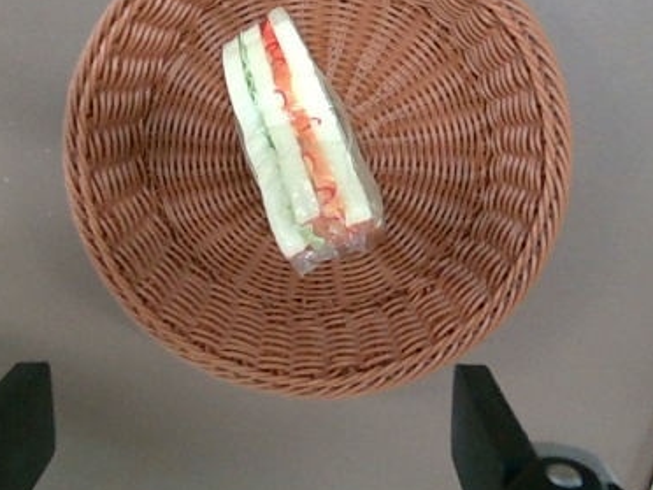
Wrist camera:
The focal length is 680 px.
> Which side should the gripper move toward to decrease its distance from the round reddish-brown basket near [164, 288]?
Left.
> For a robot that picked up the sandwich near [301, 144], which way would it carry it to reach the round reddish-brown basket near [164, 288], left or right in the frame?
Left.
> Would a 100 millimeters advance along the gripper axis leave the fingertips short of the level of the round reddish-brown basket near [164, 288]?
Yes.
> With the round reddish-brown basket near [164, 288] as the fixed target, is the sandwich near [301, 144] moved down or up in the image?
Down.
> Is 300 millimeters forward too short, in the sense that the gripper's fingertips would stop short of the sandwich near [301, 144]?
No.
